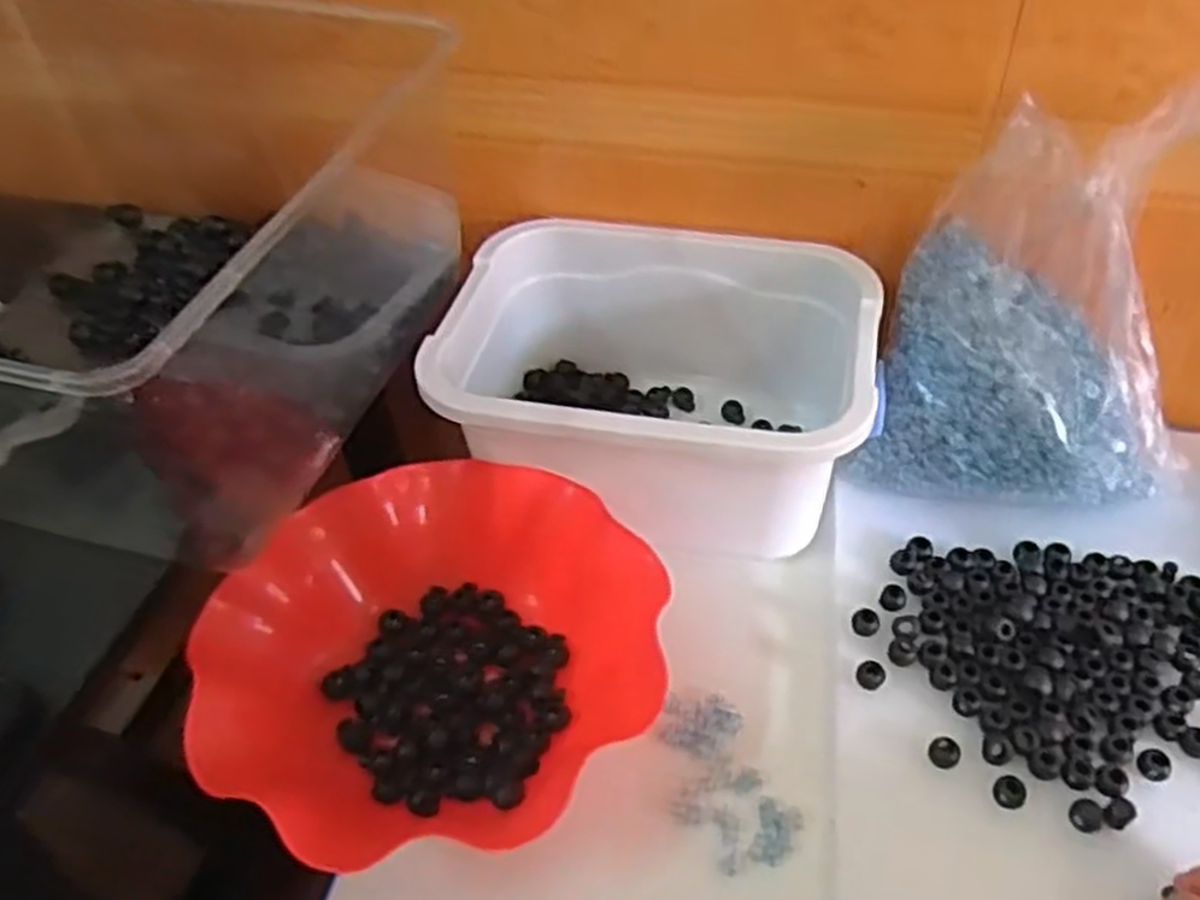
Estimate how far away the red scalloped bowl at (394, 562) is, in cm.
48.5
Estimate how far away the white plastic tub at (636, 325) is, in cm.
56.8
